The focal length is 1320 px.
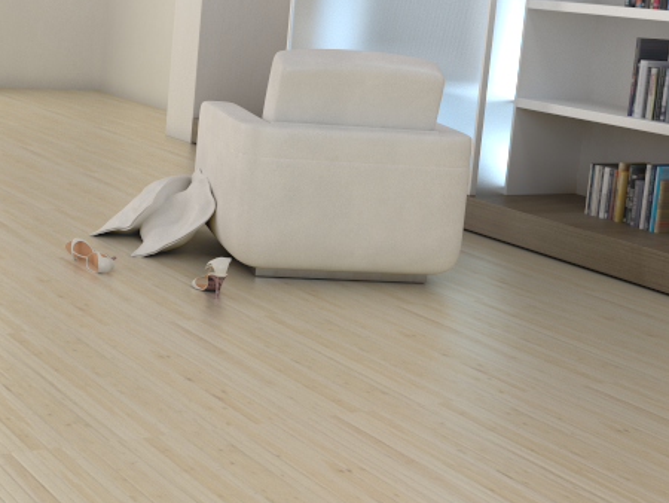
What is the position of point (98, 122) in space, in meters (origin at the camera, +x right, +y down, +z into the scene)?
(-1.63, -0.89, 8.98)

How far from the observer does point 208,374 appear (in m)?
3.70

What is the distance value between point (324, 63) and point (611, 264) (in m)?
1.57

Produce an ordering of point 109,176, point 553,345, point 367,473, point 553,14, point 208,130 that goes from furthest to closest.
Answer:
point 109,176, point 553,14, point 208,130, point 553,345, point 367,473

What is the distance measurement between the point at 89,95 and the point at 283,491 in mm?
8140

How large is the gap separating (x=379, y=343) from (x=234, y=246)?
855 millimetres

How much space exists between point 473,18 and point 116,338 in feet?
9.59

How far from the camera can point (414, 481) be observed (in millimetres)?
3094

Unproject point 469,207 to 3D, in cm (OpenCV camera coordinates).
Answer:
(62, -21, 623)

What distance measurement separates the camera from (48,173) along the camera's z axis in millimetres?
6729

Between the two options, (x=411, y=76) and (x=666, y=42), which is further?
(x=666, y=42)

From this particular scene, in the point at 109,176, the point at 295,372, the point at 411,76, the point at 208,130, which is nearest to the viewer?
the point at 295,372

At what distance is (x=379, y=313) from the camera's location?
458 cm

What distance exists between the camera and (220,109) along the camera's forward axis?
512 centimetres

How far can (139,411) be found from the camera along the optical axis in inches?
131

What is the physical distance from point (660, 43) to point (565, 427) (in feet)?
9.02

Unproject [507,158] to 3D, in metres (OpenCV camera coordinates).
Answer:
(0.82, -0.44, 6.36)

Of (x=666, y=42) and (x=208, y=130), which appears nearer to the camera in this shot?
(x=208, y=130)

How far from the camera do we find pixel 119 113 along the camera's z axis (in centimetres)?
961

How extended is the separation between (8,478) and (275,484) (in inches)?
23.2

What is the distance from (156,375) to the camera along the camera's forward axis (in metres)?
3.64

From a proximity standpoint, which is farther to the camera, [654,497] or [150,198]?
[150,198]

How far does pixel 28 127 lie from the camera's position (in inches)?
331
